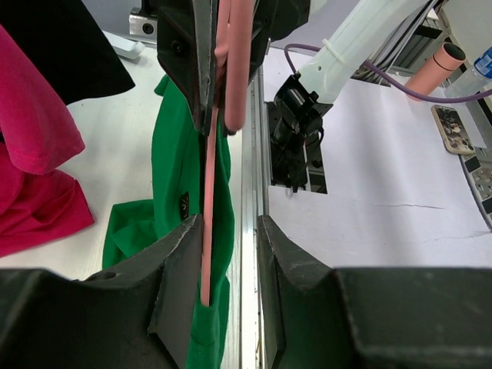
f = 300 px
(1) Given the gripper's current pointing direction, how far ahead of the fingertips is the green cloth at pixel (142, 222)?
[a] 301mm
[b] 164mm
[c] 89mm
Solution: [b] 164mm
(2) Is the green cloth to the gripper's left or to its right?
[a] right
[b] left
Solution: [b] left
